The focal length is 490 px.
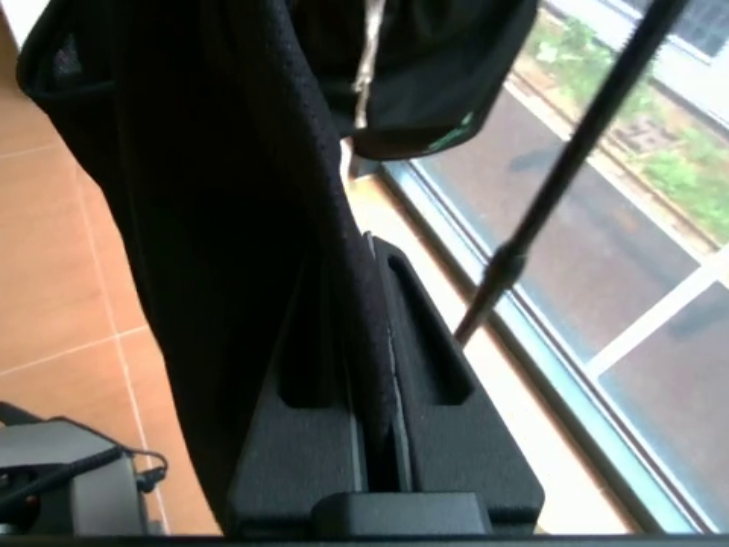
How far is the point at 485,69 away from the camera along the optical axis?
666 millimetres

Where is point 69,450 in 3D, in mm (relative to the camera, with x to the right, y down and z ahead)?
(-510, 306, 791)

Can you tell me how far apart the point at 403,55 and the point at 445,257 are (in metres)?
0.881

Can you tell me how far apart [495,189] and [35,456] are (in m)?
1.237

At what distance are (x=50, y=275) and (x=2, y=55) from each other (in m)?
1.133

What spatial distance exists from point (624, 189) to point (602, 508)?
689mm

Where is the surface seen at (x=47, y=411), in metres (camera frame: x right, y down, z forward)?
(-0.721, 0.314, 1.039)

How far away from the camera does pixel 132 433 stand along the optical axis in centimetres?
103.9

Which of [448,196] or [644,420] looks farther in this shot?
[448,196]

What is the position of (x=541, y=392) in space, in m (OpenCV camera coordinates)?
(0.430, 0.294, 1.251)

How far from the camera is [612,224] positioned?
44.64 inches

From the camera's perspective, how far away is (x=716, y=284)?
1.003 meters

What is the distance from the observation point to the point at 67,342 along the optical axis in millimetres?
1135

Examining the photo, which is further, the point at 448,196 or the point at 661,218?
the point at 448,196

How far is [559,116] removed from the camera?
1.125 meters

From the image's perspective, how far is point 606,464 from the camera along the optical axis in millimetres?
1149

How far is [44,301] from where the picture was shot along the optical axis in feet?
3.893

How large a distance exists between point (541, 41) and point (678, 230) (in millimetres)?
476

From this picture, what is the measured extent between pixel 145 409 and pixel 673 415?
1.215 metres

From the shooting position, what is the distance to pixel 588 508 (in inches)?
43.62
